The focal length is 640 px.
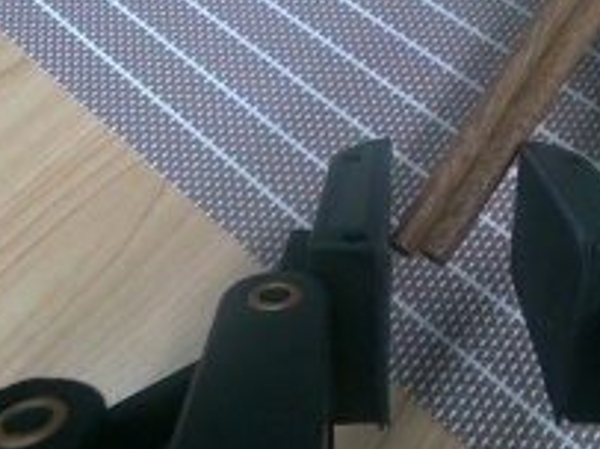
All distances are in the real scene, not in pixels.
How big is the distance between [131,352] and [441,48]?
97 millimetres

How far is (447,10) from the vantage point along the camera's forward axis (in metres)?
0.153

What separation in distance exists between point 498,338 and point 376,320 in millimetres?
55

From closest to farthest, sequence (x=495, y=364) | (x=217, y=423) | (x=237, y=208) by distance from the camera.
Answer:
(x=217, y=423) < (x=495, y=364) < (x=237, y=208)

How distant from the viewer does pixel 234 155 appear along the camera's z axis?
14.9 centimetres

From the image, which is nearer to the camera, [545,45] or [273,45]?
[545,45]

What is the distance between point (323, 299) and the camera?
7.3cm

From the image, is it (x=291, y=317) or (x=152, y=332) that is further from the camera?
(x=152, y=332)

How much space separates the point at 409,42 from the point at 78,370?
102 mm

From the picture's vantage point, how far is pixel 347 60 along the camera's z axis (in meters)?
0.153

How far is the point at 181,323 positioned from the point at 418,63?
3.11 inches

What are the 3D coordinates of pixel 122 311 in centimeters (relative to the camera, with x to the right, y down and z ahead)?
(-3.6, 1.8, 14.1)

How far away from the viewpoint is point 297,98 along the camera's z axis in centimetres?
15.1

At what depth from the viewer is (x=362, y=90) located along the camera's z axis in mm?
149

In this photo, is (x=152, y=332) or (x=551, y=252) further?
(x=152, y=332)

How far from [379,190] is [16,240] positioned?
97 mm

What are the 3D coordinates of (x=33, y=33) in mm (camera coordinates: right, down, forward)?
(-68, -50, 173)

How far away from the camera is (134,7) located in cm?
17.1

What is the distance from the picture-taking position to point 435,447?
0.119 metres

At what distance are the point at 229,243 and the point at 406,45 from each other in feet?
0.207

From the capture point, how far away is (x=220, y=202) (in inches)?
5.73

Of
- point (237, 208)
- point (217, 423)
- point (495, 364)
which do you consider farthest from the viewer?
point (237, 208)

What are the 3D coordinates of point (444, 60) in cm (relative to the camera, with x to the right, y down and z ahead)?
(3.5, -3.9, 14.8)
